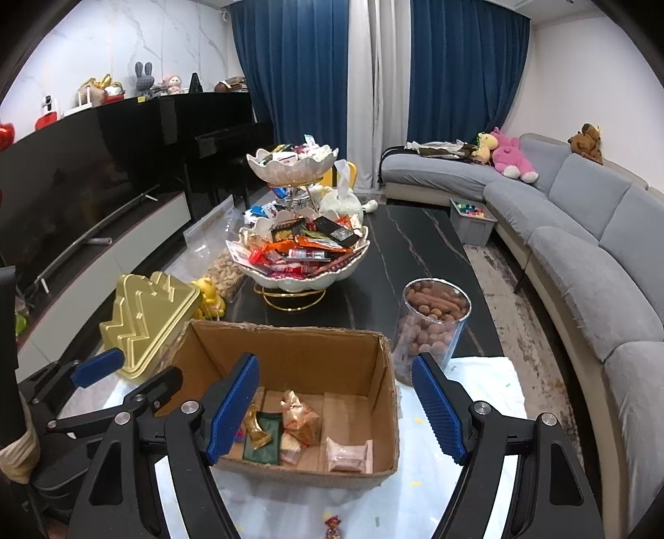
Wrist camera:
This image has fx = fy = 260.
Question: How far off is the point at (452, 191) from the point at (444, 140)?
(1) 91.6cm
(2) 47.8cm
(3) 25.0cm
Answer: 1

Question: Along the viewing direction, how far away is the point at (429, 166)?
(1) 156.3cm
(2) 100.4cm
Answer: 1

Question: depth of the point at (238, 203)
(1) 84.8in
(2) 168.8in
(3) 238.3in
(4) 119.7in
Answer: 1

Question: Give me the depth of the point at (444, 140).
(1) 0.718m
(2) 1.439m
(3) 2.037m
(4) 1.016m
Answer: 3

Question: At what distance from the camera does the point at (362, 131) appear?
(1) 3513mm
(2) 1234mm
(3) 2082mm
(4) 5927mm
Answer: 3

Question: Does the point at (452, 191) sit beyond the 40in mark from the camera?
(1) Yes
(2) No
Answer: 1

